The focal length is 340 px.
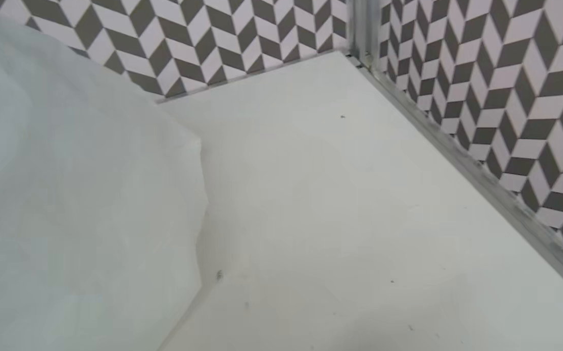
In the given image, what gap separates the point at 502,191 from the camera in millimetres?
327

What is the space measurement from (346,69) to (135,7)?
0.238 metres

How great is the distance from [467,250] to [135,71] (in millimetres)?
372

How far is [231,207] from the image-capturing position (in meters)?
0.299

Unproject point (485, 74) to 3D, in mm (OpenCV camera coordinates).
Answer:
(192, -88, 314)

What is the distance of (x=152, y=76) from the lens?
0.418 metres

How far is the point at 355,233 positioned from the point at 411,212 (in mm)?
54

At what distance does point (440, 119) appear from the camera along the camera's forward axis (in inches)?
15.35

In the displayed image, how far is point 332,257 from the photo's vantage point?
251 mm

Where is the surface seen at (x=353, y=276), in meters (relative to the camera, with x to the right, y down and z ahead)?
(0.053, 0.070, 0.237)

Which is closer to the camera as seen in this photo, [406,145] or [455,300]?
[455,300]

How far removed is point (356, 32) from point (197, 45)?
20.1 centimetres

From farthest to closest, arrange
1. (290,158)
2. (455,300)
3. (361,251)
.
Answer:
1. (290,158)
2. (361,251)
3. (455,300)

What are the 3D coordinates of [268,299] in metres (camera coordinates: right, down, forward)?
(-0.008, 0.082, 0.233)

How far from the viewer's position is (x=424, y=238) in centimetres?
25.7

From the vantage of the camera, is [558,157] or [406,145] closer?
[558,157]

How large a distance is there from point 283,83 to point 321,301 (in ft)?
0.918

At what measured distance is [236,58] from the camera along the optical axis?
1.440ft

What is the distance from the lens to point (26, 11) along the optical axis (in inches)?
13.85

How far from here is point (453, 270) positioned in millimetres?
234

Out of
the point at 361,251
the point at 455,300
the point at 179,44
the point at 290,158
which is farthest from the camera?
the point at 179,44

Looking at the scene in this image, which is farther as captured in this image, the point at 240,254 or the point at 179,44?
the point at 179,44

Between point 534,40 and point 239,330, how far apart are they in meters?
0.302
